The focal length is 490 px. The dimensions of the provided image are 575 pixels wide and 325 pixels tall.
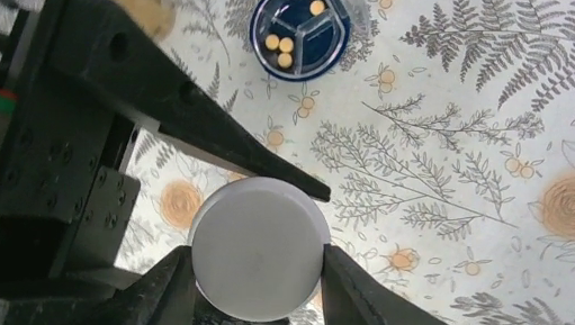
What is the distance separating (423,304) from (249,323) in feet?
0.684

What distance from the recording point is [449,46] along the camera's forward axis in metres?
0.351

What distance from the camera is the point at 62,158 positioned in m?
0.138

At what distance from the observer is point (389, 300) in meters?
0.098

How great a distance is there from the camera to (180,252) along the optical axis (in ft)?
0.443

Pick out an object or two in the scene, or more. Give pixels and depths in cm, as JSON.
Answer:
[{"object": "dark round divided container", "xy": [299, 26], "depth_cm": 36.7}]

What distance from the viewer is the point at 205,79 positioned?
0.397 metres

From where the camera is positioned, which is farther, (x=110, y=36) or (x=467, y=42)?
(x=467, y=42)

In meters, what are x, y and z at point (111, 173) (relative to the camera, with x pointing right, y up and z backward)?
(-0.065, -0.004, -0.176)

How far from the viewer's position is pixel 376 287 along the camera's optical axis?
0.352 feet

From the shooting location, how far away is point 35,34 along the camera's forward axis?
0.119 metres

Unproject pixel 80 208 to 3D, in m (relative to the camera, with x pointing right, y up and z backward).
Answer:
(-0.069, -0.015, -0.158)

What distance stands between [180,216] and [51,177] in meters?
0.271

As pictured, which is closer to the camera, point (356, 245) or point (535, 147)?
point (535, 147)

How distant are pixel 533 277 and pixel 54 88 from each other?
1.073 ft

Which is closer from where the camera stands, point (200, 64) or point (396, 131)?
point (396, 131)

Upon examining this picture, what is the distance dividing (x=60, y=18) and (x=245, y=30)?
278 mm

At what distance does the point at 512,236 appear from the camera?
0.340m
